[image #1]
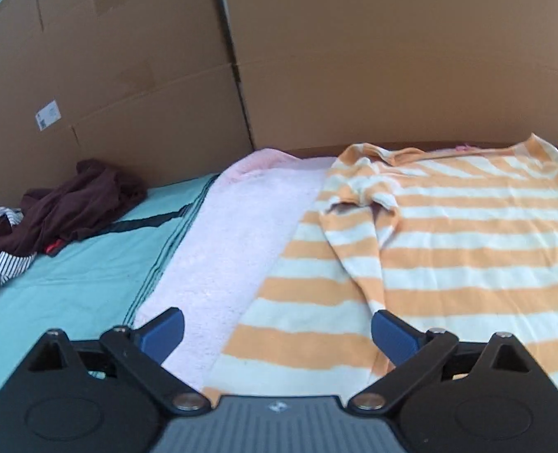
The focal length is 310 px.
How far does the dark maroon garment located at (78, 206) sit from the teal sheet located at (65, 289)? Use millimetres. 169
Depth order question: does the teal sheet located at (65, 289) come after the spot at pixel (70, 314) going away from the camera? yes
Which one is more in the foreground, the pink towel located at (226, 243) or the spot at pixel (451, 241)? spot at pixel (451, 241)
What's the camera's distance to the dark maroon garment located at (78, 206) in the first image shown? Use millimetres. 408
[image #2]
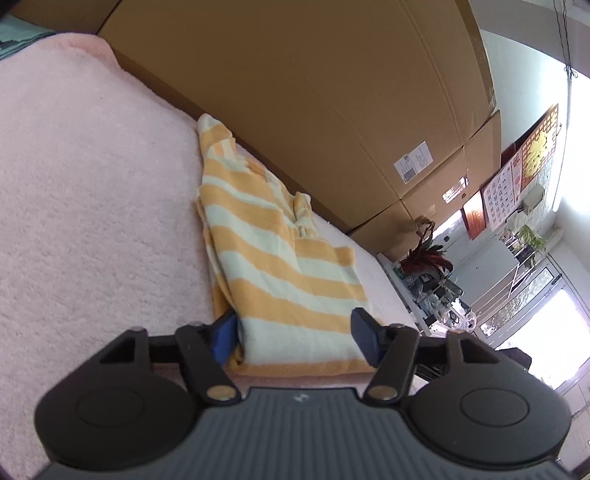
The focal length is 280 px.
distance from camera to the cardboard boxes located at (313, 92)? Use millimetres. 387
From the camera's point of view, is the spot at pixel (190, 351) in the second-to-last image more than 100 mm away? yes
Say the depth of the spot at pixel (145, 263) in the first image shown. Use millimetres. 301
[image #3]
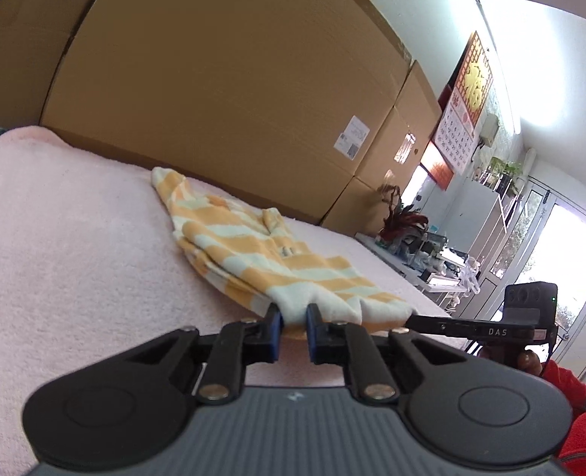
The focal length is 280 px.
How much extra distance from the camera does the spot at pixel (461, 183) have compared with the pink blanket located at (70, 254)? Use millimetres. 1047
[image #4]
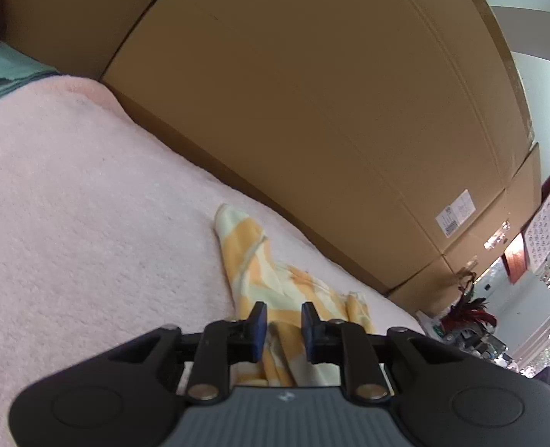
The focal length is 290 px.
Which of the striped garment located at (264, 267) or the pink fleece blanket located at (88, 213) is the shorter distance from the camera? pink fleece blanket
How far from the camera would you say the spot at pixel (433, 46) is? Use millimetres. 308
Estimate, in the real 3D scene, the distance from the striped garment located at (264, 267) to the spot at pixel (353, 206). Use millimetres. 255
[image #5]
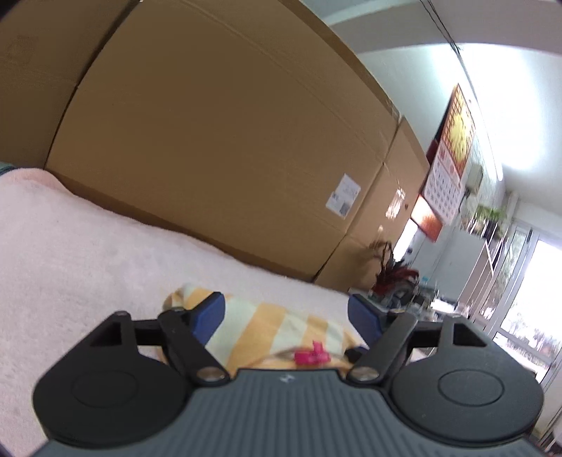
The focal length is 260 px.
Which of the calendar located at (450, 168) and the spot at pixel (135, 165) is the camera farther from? calendar located at (450, 168)
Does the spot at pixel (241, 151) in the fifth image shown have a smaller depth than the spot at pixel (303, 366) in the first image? no
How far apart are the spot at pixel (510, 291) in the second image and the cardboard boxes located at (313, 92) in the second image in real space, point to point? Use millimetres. 1953
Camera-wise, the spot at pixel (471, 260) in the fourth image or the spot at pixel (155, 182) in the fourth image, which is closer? spot at pixel (155, 182) in the fourth image
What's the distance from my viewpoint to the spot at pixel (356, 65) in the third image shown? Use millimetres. 524
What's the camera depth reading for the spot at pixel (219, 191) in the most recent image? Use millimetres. 472
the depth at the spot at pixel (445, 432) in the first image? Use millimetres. 44
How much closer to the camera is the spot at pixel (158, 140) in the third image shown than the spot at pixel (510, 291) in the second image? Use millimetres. 1128
